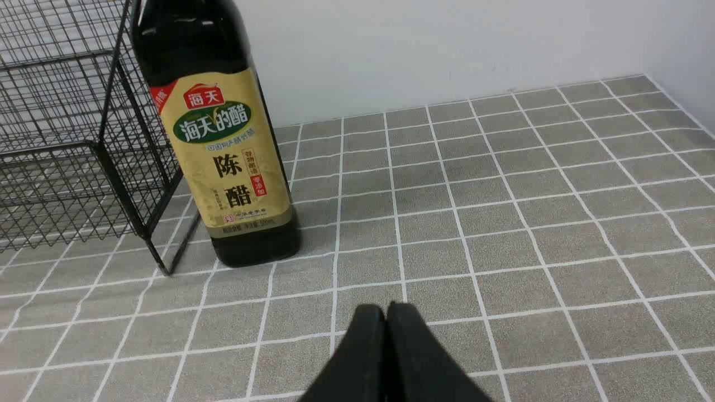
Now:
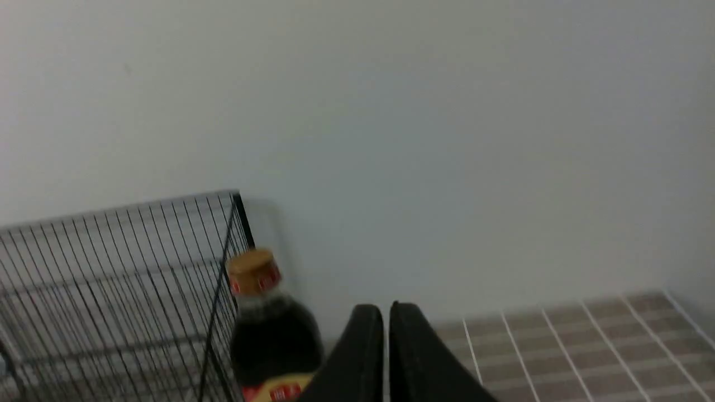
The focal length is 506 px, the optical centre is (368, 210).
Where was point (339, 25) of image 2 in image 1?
out of view
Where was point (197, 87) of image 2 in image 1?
out of view
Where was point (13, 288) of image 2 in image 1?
out of view
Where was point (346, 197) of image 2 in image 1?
out of view
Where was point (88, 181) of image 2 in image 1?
out of view
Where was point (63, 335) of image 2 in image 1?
out of view
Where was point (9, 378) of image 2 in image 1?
out of view
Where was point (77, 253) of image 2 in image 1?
out of view
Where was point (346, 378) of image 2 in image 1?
on the gripper
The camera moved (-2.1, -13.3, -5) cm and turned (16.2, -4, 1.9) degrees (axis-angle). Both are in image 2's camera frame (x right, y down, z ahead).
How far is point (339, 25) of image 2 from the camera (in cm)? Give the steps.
Match in image 1: out of view, so can't triangulate
Depth ≈ 49.6 cm
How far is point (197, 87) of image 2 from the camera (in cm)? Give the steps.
Match in image 1: out of view, so can't triangulate
Depth ≈ 51.8 cm
